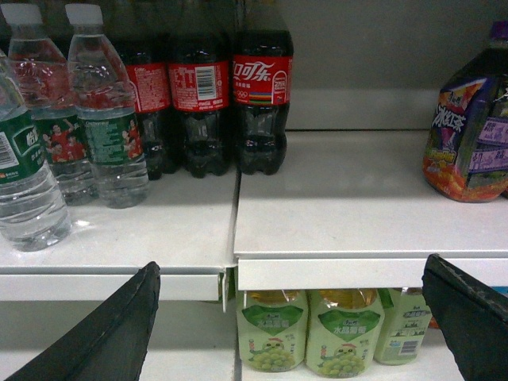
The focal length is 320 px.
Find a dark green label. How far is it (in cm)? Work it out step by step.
Pixel: (21, 155)
Opposite edges: (21, 114), (21, 178)
Size in pixels = 178 − 114 = 64 px
Actual size ≈ 5.8 cm
Distance from the camera = focal length × actual size ÷ size in pixels = 320 × 5.8 ÷ 64 = 29.0 cm
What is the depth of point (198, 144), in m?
0.43
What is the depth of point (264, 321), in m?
0.41
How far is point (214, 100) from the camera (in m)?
0.40
